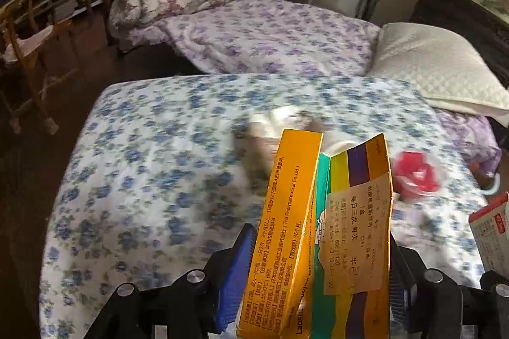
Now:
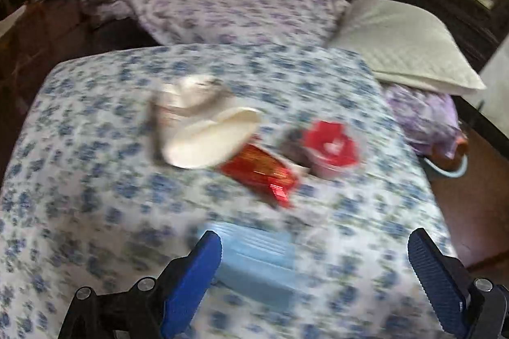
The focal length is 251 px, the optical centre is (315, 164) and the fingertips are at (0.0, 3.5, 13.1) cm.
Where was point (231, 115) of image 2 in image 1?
[336, 148]
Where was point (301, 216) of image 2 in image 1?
[396, 238]
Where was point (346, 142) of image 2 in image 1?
[428, 169]
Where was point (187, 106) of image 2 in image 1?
[281, 137]
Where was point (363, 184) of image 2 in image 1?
[439, 205]
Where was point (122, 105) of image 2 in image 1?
[199, 133]
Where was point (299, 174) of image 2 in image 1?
[393, 200]
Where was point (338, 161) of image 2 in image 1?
[426, 187]
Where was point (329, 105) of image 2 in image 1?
[400, 134]
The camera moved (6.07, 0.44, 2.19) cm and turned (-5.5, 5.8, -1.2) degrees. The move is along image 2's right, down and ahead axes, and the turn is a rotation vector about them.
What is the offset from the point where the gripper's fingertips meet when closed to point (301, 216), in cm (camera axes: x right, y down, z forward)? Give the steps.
Match in image 1: (396, 238)
Lens distortion: too large to triangulate
Estimated depth: about 19.9 cm
Right of the camera = (x - centre x) * depth / focal length = (301 - 315) * 19.9 / 251 = -1.1 cm
Down from the camera = (y - centre y) * depth / focal length = (216 - 164) * 19.9 / 251 = 4.1 cm
Offset = (right, down, depth) - fingertips = (-1.1, 4.1, 19.9) - (0.0, 3.5, 13.1) = (-1.1, 0.6, 6.8) cm
Would closing now pinch that exact spot? no
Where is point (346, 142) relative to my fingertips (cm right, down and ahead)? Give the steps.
Match in image 1: (428, 169)
Lens distortion: too large to triangulate
Estimated depth: about 21.9 cm
Right of the camera = (x - centre x) * depth / focal length = (346 - 315) * 21.9 / 251 = 2.7 cm
Down from the camera = (y - centre y) * depth / focal length = (142 - 164) * 21.9 / 251 = -1.9 cm
Offset = (right, down, depth) - fingertips = (2.7, -1.9, 21.9) - (0.0, 3.5, 13.1) = (2.7, -5.4, 8.8) cm
Would closing now pinch that exact spot? no
